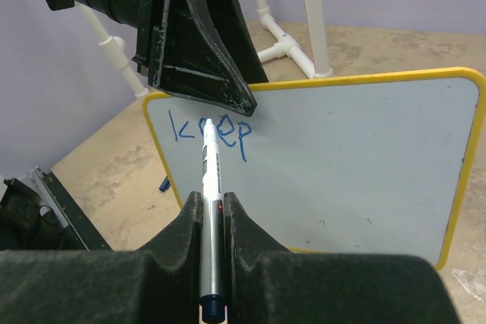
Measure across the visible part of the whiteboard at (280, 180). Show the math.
Actual span ≈ 29.4 cm
Endpoints: (173, 190), (470, 165)
Span in the image = √((470 − 173)² + (190 − 165)²) = 298 px
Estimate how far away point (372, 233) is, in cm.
30.5
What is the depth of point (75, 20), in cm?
65.8
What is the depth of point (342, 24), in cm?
70.2
